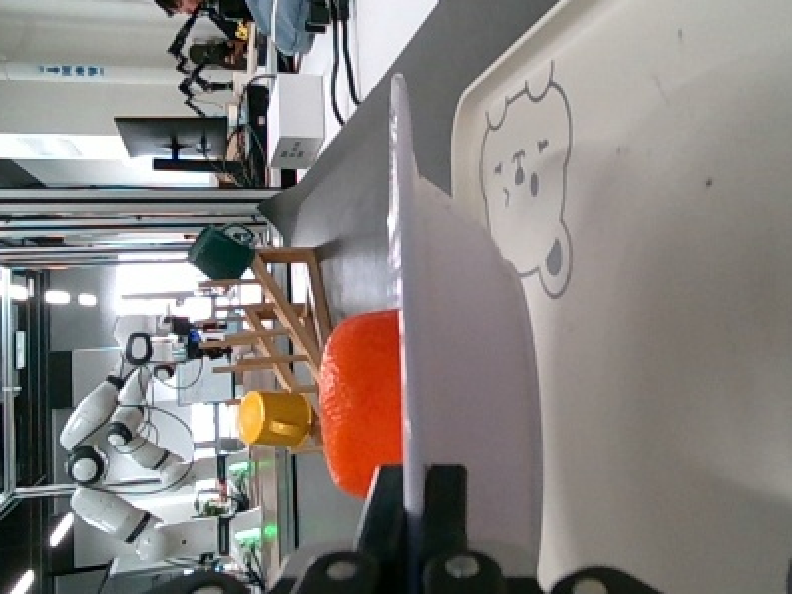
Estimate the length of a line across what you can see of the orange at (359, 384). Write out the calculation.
Actual size ≈ 5.9 cm
Opposite edges: (358, 316), (362, 497)
Size in the image = √((362 - 358)² + (497 - 316)²) = 181 px
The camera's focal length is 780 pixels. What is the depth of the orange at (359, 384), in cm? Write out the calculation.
Distance from the camera = focal length · actual size / size in the image = 780 · 5.9 / 181 = 25.4 cm
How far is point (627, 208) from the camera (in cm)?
26.8
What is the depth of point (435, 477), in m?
0.15
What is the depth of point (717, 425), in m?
0.22
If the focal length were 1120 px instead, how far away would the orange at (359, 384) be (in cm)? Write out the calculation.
Distance from the camera = focal length · actual size / size in the image = 1120 · 5.9 / 181 = 36.5 cm
